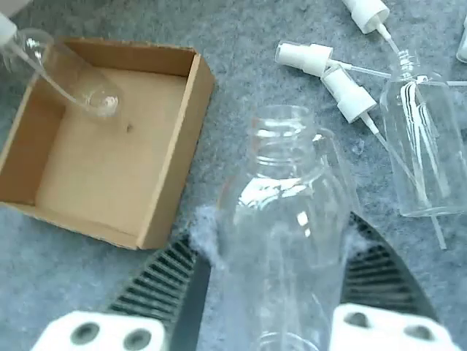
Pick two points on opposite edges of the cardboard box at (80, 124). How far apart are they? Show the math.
Real size ≈ 15.4 cm
Edges: (19, 106), (191, 158)
Size in pixels = √((191 - 19)² + (158 - 106)²) = 180 px
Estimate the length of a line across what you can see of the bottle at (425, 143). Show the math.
Real size ≈ 12.6 cm
Edges: (408, 50), (438, 214)
Size in pixels = √((438 - 408)² + (214 - 50)²) = 167 px
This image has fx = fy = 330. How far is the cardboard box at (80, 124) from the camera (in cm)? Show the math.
Depth = focal length · real size / size in pixels = 330 · 15.4 / 180 = 28.2 cm
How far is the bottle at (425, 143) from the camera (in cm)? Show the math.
Depth = focal length · real size / size in pixels = 330 · 12.6 / 167 = 24.9 cm
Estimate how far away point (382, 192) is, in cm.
23.5
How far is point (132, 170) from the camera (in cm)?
29.2
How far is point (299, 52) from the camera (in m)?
0.261
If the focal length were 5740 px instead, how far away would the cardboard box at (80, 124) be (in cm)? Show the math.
Depth = focal length · real size / size in pixels = 5740 · 15.4 / 180 = 491.1 cm
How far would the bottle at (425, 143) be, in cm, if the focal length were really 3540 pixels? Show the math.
Depth = focal length · real size / size in pixels = 3540 · 12.6 / 167 = 267.1 cm
